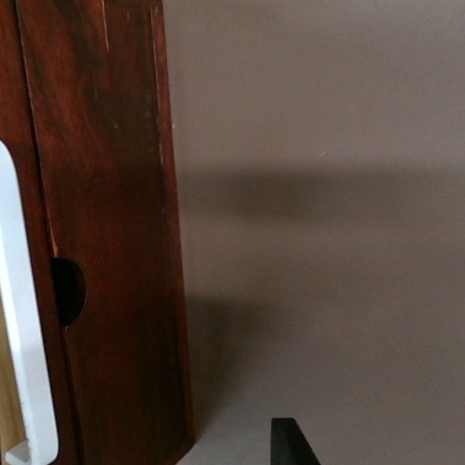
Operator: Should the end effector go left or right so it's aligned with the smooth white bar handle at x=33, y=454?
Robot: left
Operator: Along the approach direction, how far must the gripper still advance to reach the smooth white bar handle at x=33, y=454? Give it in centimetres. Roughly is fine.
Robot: 6
